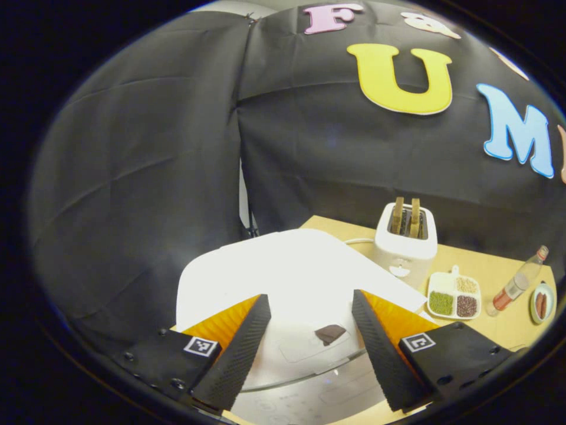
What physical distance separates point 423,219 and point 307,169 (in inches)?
17.91

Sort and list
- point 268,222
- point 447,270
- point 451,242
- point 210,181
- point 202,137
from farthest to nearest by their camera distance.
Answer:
1. point 268,222
2. point 210,181
3. point 202,137
4. point 451,242
5. point 447,270

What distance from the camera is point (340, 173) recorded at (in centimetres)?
61.9

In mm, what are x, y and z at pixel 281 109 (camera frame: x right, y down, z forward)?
(-20, -449, 627)

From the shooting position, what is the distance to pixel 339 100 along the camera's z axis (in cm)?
49.6

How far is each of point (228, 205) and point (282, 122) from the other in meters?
0.497

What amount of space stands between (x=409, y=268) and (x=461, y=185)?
1.170 feet

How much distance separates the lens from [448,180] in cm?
39.1

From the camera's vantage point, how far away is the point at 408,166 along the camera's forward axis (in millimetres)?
463

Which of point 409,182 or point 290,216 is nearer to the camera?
point 409,182

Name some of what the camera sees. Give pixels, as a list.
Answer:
- rice cooker [290, 277]

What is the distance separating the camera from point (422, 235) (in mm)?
329

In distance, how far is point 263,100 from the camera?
65.0cm

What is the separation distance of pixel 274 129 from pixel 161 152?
0.451 meters

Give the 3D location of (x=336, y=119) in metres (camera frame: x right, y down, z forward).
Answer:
(0.167, -0.351, 0.534)

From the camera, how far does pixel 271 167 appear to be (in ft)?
2.570

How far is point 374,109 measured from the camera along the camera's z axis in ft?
1.472

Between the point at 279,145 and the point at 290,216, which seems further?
the point at 290,216
